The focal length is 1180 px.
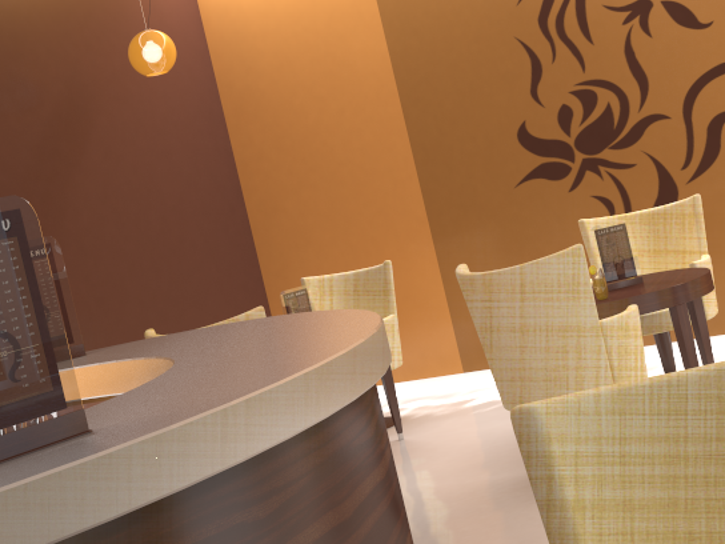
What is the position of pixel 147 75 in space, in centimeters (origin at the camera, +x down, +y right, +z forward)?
(-126, -137, 761)

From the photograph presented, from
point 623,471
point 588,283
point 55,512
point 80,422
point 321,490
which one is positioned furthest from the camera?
point 588,283

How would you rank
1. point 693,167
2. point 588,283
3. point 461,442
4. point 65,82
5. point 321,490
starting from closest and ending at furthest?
point 321,490
point 588,283
point 461,442
point 693,167
point 65,82

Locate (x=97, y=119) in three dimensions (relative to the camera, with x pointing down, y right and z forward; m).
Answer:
(-1.00, -1.72, 7.84)

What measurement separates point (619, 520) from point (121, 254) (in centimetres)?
633

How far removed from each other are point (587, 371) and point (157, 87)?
179 inches

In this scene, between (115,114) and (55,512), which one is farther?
(115,114)

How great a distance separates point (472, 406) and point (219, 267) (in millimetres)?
2248

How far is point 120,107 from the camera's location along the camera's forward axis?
8053 mm

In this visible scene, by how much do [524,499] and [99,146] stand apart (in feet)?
13.3

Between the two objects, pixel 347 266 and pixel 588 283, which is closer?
pixel 588 283

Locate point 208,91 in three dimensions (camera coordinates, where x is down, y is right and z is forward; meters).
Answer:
(-1.35, -1.14, 8.86)

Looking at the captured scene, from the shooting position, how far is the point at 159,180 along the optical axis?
826 centimetres

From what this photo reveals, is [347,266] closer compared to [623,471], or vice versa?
[623,471]

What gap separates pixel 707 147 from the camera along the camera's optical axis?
7.07 metres

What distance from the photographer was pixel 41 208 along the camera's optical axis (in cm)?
727

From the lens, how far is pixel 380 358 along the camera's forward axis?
257 cm

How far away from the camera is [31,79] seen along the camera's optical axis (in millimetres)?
7385

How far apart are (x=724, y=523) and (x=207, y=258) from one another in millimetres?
6915

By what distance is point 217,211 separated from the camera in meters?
8.73

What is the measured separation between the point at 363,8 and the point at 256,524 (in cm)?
653

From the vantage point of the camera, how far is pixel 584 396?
184 cm

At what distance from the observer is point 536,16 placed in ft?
24.6
